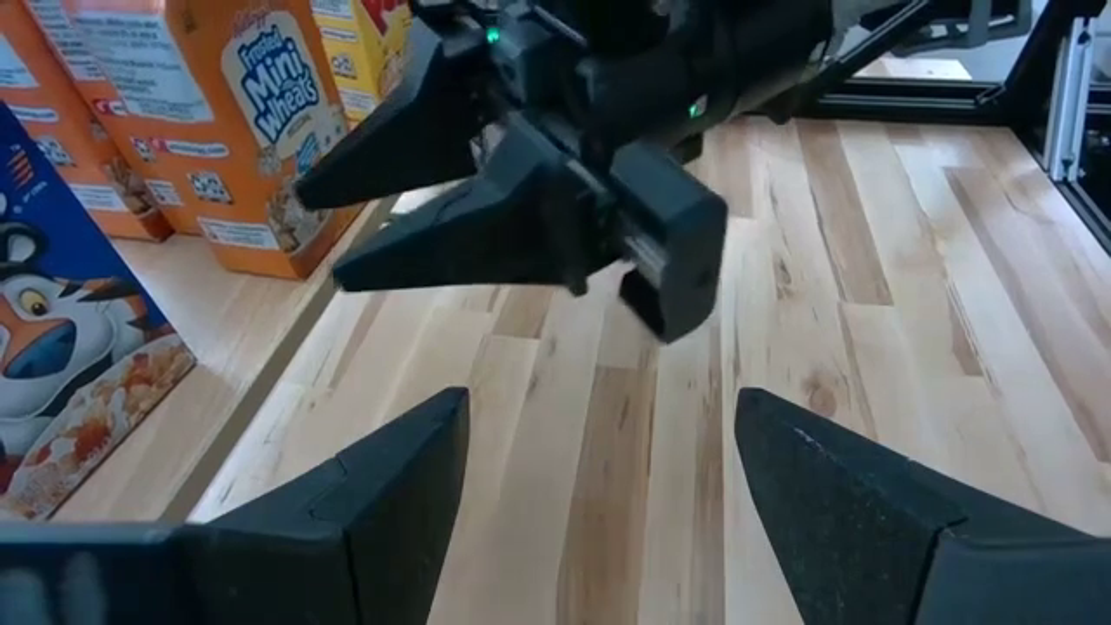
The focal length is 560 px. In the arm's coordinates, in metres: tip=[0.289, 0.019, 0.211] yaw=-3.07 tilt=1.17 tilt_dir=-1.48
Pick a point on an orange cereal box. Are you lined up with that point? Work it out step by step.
Orange cereal box: pixel (63, 37)
Going straight down, the gripper lands: below the picture
Error right in the picture ~ -0.201 m
Error up in the picture ~ 0.165 m
Picture right, in the arm's axes = (cos(yaw), sin(yaw)) = (cos(-3.07), sin(-3.07)) = (-0.997, -0.072)
Picture up, in the arm's axes = (-sin(yaw), cos(yaw)) = (0.072, -0.997)
Move = error right * picture right + error up * picture up = -0.201 * (-0.997, -0.072) + 0.165 * (0.072, -0.997) = (0.212, -0.150) m
Target = tip + move = (0.289, 0.019) + (0.212, -0.150) = (0.501, -0.131) m
Distance to move = sqrt(0.212**2 + (-0.150)**2) = 0.260 m
Lined up (within 0.02 m)? 0.260 >= 0.02, so no
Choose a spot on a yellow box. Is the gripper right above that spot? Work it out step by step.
Yellow box: pixel (360, 54)
Going straight down, the gripper lands: below the picture
Error right in the picture ~ -0.127 m
Error up in the picture ~ 0.273 m
Picture right, in the arm's axes = (cos(yaw), sin(yaw)) = (cos(-3.07), sin(-3.07)) = (-0.997, -0.072)
Picture up, in the arm's axes = (-sin(yaw), cos(yaw)) = (0.072, -0.997)
Move = error right * picture right + error up * picture up = -0.127 * (-0.997, -0.072) + 0.273 * (0.072, -0.997) = (0.146, -0.263) m
Target = tip + move = (0.289, 0.019) + (0.146, -0.263) = (0.435, -0.244) m
Distance to move = sqrt(0.146**2 + (-0.263)**2) = 0.301 m
Lined up (within 0.02 m)? 0.301 >= 0.02, so no
